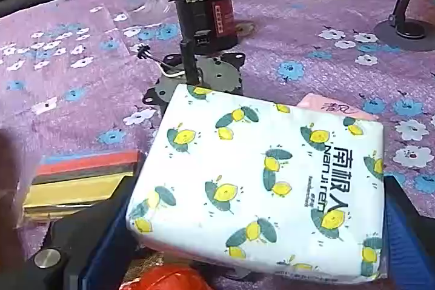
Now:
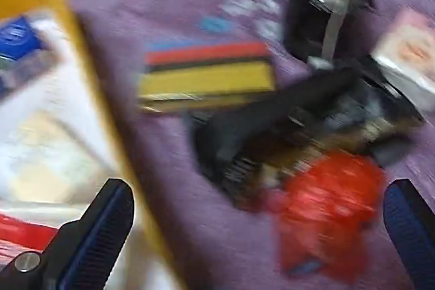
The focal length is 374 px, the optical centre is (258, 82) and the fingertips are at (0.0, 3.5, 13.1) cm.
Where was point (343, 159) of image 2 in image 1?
[167, 273]
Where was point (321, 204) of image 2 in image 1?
out of view
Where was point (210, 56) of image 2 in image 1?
[82, 167]
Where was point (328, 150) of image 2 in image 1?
[165, 264]
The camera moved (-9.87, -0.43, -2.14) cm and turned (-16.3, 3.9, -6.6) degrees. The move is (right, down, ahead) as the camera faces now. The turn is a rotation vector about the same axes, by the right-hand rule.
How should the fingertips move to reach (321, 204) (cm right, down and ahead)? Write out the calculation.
Match in image 1: out of view, so can't triangulate
Depth ≈ 16.1 cm
Right of the camera ≈ 2.8 cm
Down from the camera ≈ 5.5 cm
Offset = (right, down, depth) - fingertips = (2.8, 5.5, 16.1) - (0.0, 3.5, 13.1) = (2.8, 2.0, 3.0) cm
Between the fingers? no
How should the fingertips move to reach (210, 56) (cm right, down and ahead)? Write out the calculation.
Match in image 1: (82, 167)
Lens distortion: too large to triangulate
Depth ≈ 23.7 cm
Right of the camera = (x - centre x) * depth / focal length = (210 - 258) * 23.7 / 374 = -3.0 cm
Down from the camera = (y - centre y) * depth / focal length = (56 - 82) * 23.7 / 374 = -1.6 cm
Offset = (right, down, depth) - fingertips = (-3.0, -1.6, 23.7) - (0.0, 3.5, 13.1) = (-3.0, -5.1, 10.6) cm
Between the fingers? no
